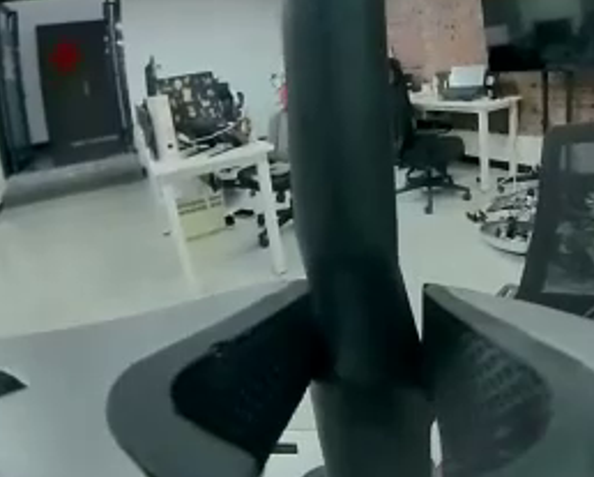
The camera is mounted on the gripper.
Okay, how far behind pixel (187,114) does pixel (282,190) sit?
~0.57 metres
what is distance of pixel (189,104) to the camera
~1.72 metres
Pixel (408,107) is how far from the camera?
~2.66 metres
